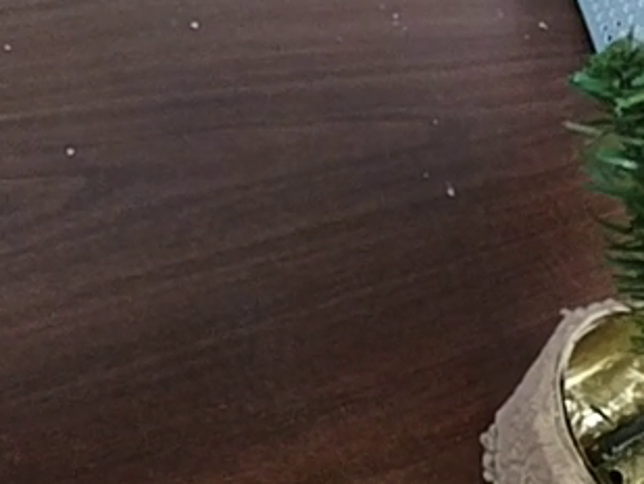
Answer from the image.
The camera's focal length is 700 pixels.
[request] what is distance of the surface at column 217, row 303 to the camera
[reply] The camera is 30.0 centimetres from the surface at column 217, row 303.
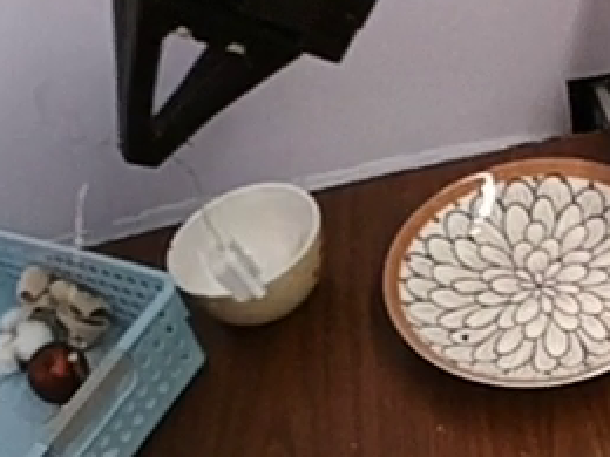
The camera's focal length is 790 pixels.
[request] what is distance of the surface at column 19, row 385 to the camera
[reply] The camera is 61.6 centimetres from the surface at column 19, row 385.
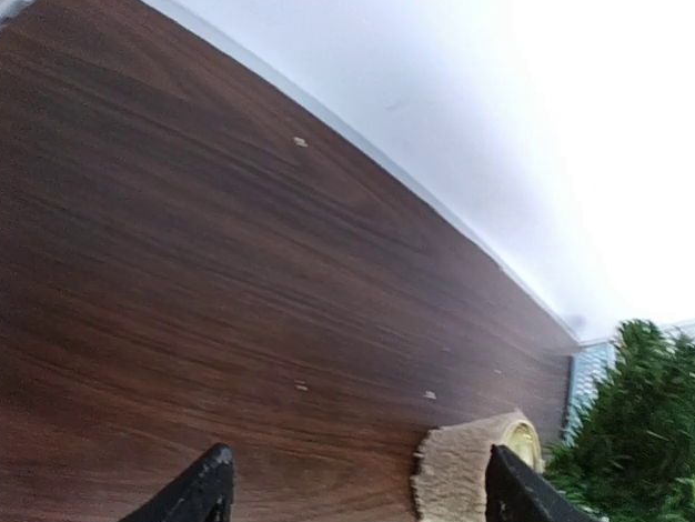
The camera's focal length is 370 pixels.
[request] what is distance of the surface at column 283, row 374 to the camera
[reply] The camera is 19.1 centimetres from the surface at column 283, row 374.
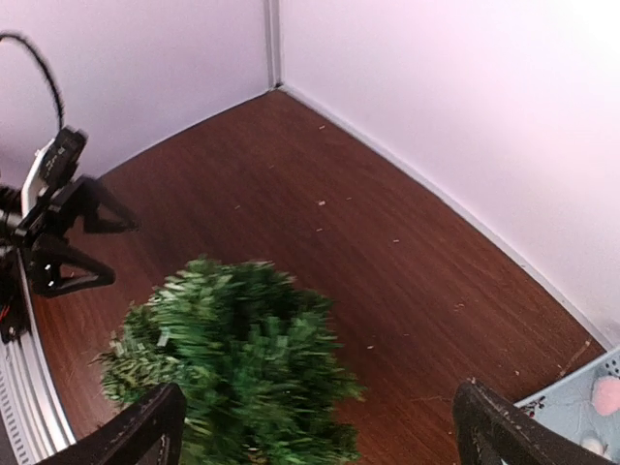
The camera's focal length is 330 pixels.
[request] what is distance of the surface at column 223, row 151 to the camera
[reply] The camera is 62.6 centimetres from the surface at column 223, row 151.
